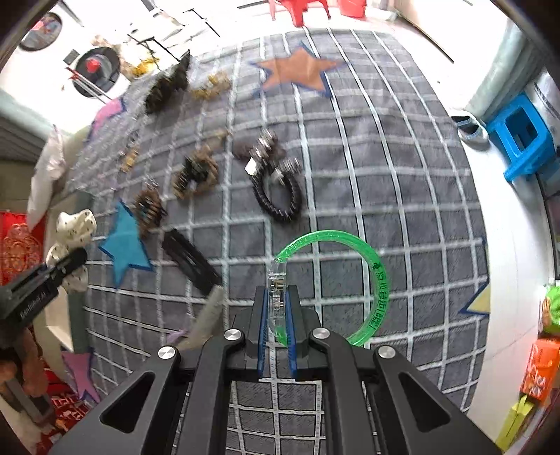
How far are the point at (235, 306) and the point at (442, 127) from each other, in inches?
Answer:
The distance is about 12.6 inches.
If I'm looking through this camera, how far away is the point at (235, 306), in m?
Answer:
Looks like 0.195 meters.
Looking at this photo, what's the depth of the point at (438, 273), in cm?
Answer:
15.9 centimeters or so.
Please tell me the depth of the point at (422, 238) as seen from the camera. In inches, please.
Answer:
Estimated at 6.6 inches.
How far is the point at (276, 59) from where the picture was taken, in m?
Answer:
0.251 meters or so.
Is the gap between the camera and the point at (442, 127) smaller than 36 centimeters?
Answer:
yes
